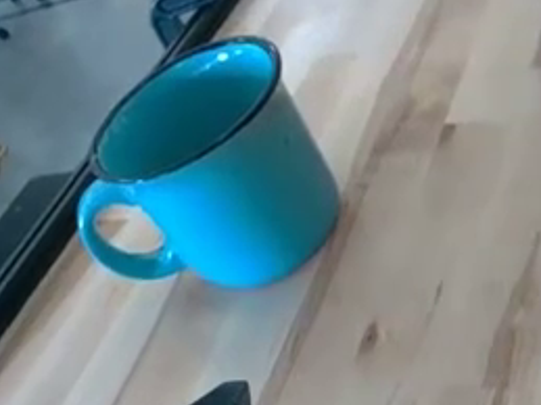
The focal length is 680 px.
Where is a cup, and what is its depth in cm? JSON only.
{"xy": [205, 153], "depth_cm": 30.7}
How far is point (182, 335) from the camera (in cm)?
38.3
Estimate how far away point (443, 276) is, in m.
0.332
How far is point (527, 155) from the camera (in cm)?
36.2
